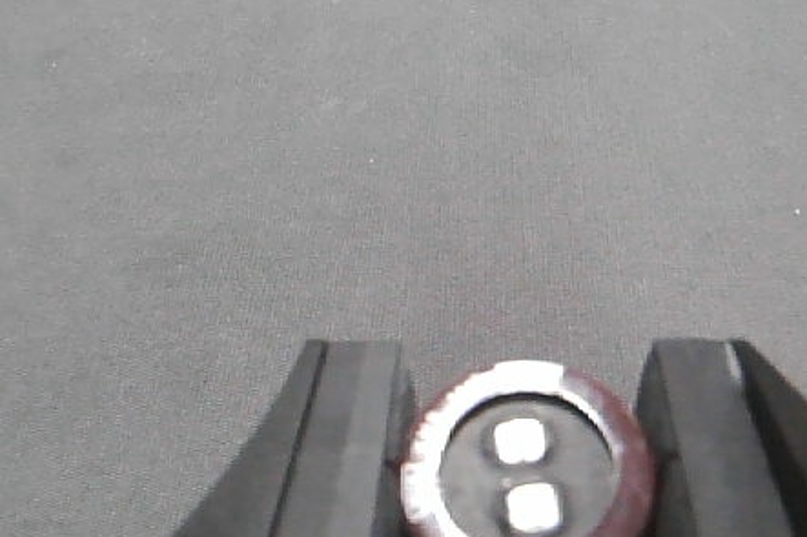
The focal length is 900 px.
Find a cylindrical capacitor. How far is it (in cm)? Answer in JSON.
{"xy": [527, 477], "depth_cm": 9.5}
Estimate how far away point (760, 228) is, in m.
0.484
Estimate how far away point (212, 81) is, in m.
0.543
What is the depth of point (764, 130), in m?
0.540
